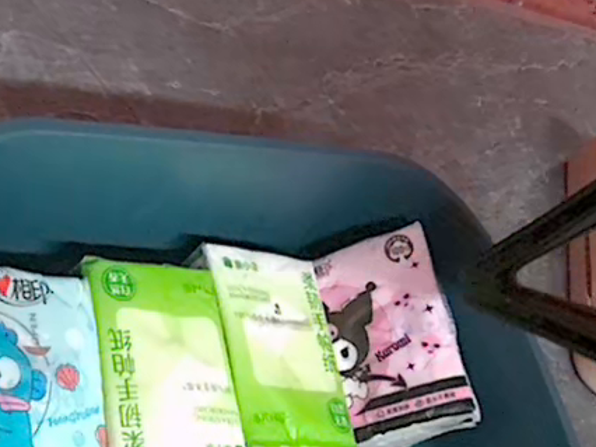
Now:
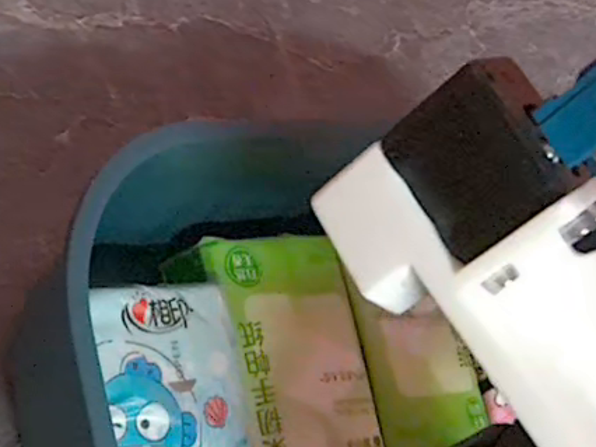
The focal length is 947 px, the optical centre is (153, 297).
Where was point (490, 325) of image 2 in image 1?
moved
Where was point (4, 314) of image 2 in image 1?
out of view
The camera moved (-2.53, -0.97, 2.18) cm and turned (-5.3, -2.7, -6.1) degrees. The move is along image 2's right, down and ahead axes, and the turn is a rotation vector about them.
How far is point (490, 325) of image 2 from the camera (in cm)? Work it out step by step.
Same point in image 1: it moved, so can't triangulate
Depth: about 18.6 cm
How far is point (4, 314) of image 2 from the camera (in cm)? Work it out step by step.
Same point in image 1: out of view, so can't triangulate
Depth: about 27.2 cm
